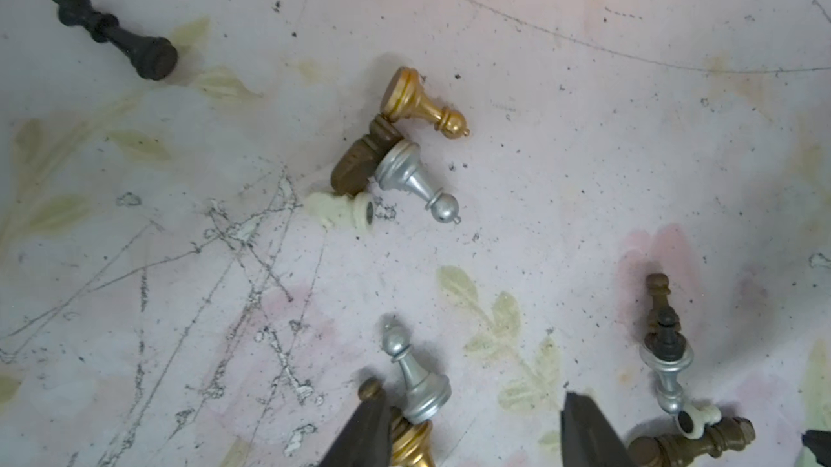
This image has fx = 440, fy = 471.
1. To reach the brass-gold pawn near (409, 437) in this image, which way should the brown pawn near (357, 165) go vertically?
Down.
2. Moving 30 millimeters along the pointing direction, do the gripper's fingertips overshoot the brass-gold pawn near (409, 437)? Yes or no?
No.
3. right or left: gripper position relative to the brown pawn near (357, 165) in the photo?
Right.
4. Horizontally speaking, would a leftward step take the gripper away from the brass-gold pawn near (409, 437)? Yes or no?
No.
